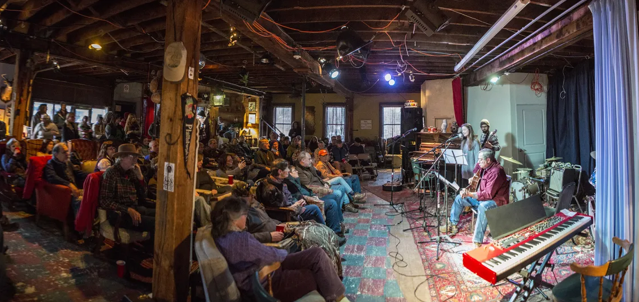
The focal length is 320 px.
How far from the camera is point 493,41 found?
18.6ft

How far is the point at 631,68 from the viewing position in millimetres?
2579

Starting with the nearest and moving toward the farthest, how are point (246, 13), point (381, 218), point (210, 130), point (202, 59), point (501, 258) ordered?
point (501, 258) → point (246, 13) → point (381, 218) → point (202, 59) → point (210, 130)

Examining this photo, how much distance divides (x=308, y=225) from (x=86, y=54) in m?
6.80

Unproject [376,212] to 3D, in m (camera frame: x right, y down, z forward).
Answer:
(1.09, 1.18, 6.14)

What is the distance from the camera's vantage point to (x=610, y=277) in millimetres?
2665

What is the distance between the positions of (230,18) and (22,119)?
5.64 meters

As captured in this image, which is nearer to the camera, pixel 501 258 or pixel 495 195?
pixel 501 258

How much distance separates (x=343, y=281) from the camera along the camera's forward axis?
10.7 feet

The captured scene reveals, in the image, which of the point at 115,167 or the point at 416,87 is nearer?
the point at 115,167

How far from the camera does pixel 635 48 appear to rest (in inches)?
101

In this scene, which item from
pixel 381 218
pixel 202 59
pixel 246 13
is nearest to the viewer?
pixel 246 13

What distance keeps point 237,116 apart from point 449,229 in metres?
11.2

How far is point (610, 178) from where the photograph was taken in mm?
2699

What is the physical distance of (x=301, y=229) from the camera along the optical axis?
3266 millimetres

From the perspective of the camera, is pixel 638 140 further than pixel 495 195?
No

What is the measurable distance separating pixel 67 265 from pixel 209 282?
2284 mm

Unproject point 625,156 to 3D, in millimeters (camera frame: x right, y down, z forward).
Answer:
(2476, 48, 2586)

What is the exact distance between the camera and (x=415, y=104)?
10251mm

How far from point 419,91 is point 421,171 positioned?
7792mm

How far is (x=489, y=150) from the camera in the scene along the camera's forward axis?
4541mm

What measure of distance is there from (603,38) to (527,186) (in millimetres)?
3607

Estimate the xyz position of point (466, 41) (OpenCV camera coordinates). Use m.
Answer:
(2.50, -1.88, 5.46)
